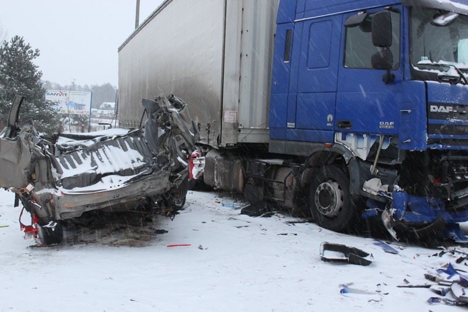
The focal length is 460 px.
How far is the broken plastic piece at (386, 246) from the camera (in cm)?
607.2
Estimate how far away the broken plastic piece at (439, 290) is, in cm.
439.8
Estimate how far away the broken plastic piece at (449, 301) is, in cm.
414.8
